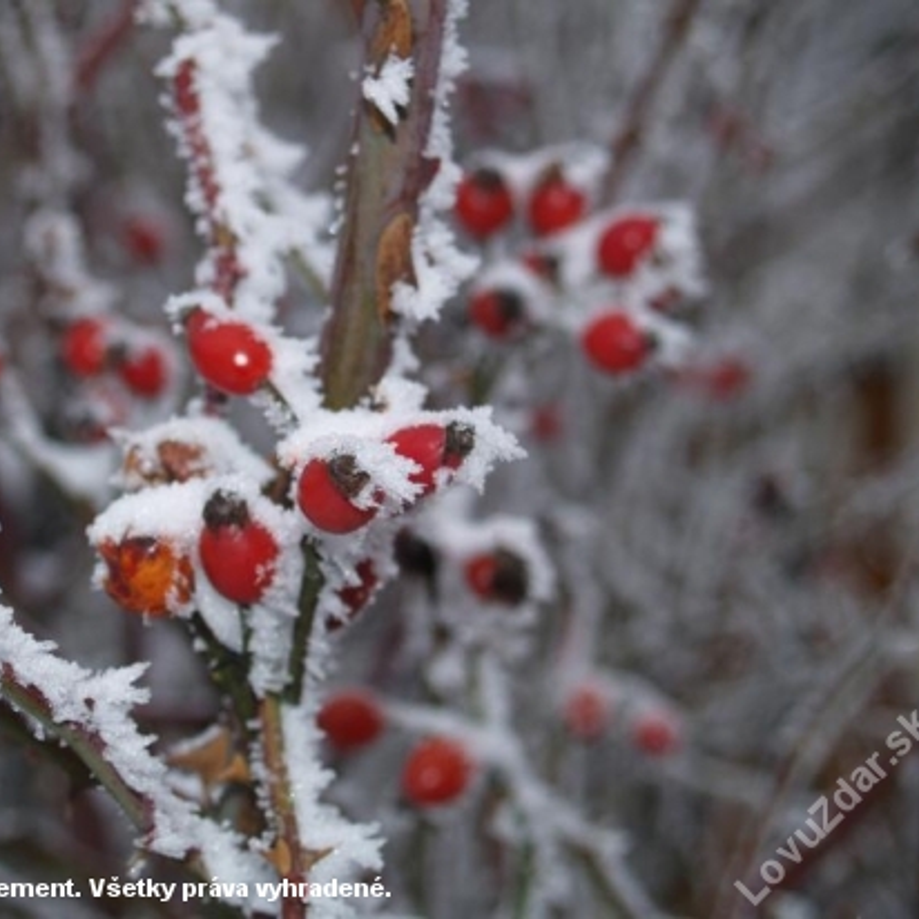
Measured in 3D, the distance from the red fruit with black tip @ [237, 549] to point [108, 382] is 13.3 centimeters.
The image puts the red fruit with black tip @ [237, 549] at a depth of 25.8 centimeters.
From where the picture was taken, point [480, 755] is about 36.8 centimeters away.
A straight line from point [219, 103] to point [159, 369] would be 10.1 centimeters long.
